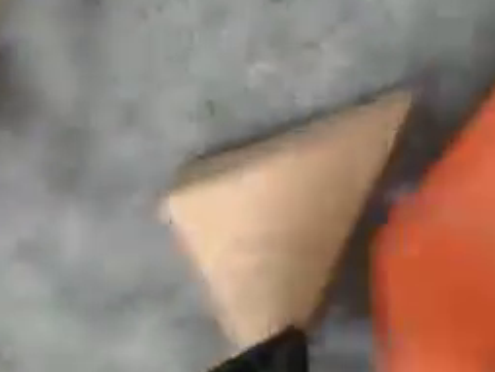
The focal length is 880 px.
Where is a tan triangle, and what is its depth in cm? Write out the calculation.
Location: (279, 213)
Edge pixels: (278, 133), (331, 279)
Span in pixels = √((331 − 278)² + (279 − 133)²) = 155 px
True span ≈ 2.1 cm
Distance = focal length × true span ÷ span in pixels = 880 × 2.1 ÷ 155 = 11.9 cm
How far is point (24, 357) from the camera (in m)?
0.13
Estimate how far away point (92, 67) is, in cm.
11.4
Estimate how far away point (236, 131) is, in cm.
11.8
